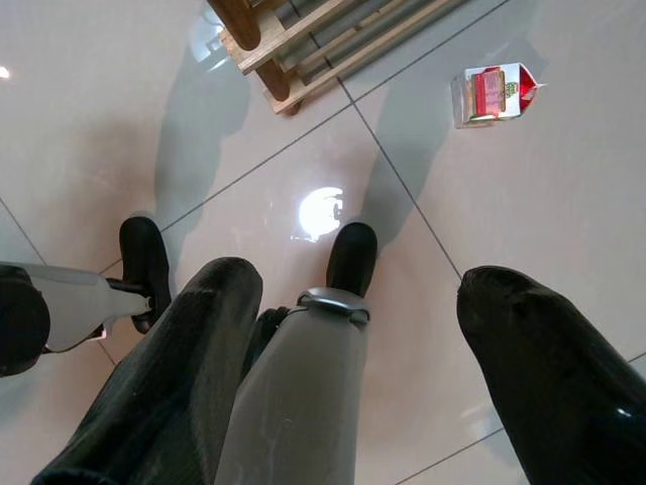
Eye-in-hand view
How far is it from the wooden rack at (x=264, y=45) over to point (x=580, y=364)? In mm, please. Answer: It's about 364mm.
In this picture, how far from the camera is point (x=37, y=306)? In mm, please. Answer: That's 364mm.
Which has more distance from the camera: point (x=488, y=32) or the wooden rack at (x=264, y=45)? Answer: Point (x=488, y=32).
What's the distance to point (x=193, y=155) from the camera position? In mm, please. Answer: Approximately 651mm.
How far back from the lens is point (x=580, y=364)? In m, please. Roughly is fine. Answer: Estimated at 0.06m.
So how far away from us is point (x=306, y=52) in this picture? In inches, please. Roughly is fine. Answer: Somewhere near 25in.
